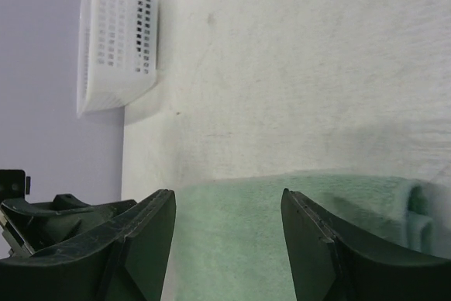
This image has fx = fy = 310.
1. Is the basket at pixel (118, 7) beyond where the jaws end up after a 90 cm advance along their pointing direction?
no
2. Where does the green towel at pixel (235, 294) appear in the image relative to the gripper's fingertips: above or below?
below
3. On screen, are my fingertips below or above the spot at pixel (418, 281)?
above
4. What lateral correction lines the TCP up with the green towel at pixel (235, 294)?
right: 0.9 cm
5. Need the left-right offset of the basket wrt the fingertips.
left: 15.7 cm
